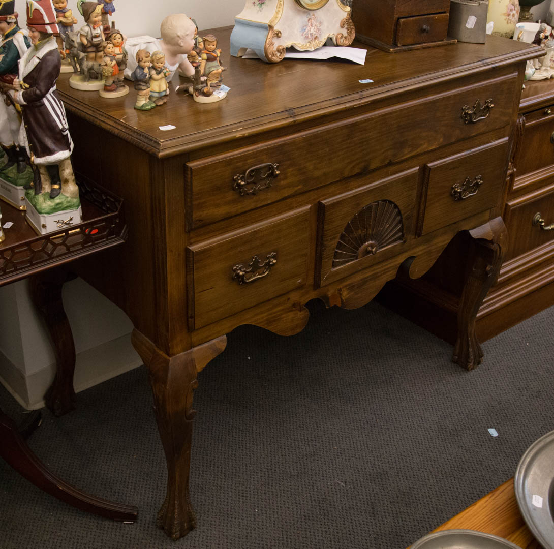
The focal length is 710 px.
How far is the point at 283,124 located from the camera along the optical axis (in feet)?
4.25

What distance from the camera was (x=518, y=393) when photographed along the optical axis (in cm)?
211

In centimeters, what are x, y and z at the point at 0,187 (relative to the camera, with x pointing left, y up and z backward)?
(55, 17, -141)

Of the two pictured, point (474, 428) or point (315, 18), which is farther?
point (474, 428)

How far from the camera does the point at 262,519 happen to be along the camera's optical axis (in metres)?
1.67

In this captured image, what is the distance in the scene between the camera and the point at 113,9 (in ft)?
4.58

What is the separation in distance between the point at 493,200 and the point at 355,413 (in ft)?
2.29

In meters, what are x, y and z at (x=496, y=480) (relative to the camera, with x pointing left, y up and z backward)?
(-0.56, -0.53, -1.81)

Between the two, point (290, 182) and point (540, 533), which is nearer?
point (540, 533)

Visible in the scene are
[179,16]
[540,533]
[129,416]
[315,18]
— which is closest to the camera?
[540,533]

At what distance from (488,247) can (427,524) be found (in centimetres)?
77

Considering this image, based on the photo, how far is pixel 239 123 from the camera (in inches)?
49.4

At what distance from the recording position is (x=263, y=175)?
1.33 m

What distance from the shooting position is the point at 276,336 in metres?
2.30

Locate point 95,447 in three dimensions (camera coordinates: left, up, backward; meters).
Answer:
(0.47, -0.45, -1.85)

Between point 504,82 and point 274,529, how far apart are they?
1.20m

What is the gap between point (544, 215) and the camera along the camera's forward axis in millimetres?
2297

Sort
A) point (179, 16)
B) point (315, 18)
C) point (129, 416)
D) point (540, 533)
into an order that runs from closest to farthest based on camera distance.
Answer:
1. point (540, 533)
2. point (179, 16)
3. point (315, 18)
4. point (129, 416)

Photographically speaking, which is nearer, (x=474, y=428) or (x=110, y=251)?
(x=110, y=251)

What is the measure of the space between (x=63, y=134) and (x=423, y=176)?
84 cm

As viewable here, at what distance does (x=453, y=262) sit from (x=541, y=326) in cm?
47

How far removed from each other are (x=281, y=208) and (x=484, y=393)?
3.44 ft

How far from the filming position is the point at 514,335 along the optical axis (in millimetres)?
2367
